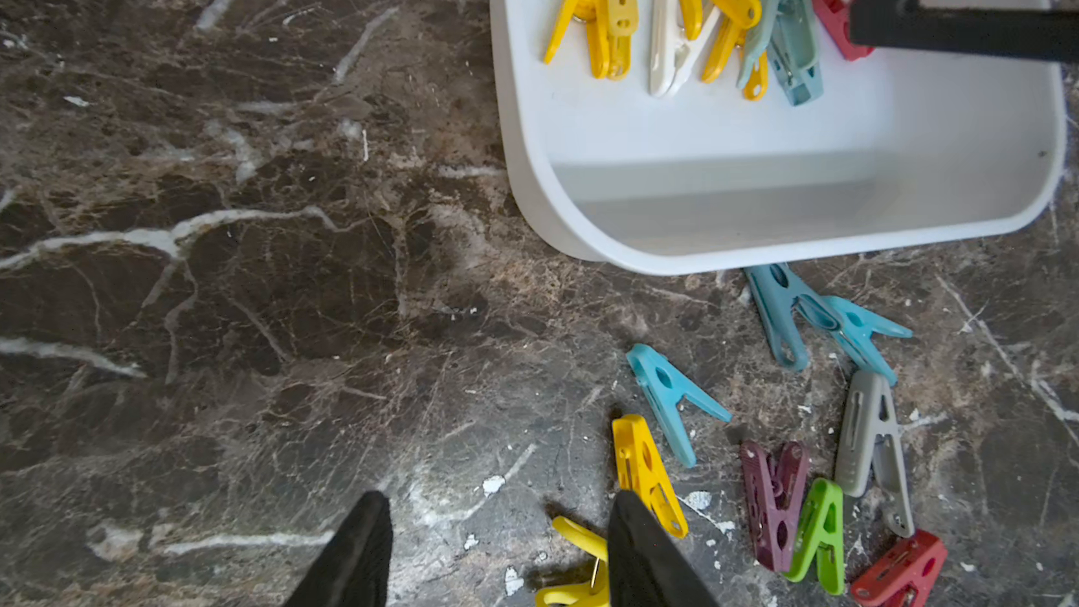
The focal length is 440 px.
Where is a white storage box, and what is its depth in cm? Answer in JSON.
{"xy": [694, 181], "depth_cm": 21.4}
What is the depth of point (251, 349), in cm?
16.8
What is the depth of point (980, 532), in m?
0.25
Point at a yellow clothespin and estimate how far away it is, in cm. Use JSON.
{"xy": [639, 464], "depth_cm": 18.4}
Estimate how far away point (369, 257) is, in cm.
18.0
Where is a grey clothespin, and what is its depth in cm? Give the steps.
Position in the image: (872, 426)
Opposite edges: (836, 461), (902, 451)
Size in the image = sqrt((902 - 836)^2 + (461 - 451)^2) = 67 px
Real size ≈ 3.2 cm
Distance = focal length * real size / size in the image = 440 * 3.2 / 67 = 21.0 cm
